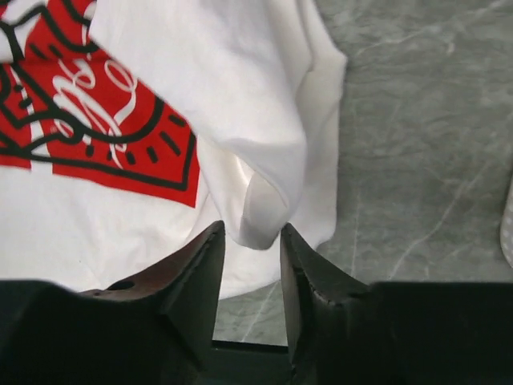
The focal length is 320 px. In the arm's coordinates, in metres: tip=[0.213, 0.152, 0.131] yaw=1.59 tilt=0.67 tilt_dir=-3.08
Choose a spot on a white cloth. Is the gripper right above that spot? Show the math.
White cloth: pixel (252, 70)
Going straight down, the gripper lands at: (253, 223)
Error right in the image ≈ -0.001 m
Error up in the image ≈ 0.075 m
Image right, in the arm's axes = (cos(yaw), sin(yaw)) = (cos(1.59), sin(1.59)) = (-0.019, 1.000)
Image up, in the arm's axes = (-sin(yaw), cos(yaw)) = (-1.000, -0.019)
Move = error right × image right + error up × image up = -0.001 × (-0.019, 1.000) + 0.075 × (-1.000, -0.019) = (-0.075, -0.002) m
Target = tip + move = (0.213, 0.152) + (-0.075, -0.002) = (0.138, 0.150) m
Length of the move = √((-0.075)² + (-0.002)²) = 0.075 m
Lined up (within 0.02 m)? 0.075 ≥ 0.02, so no
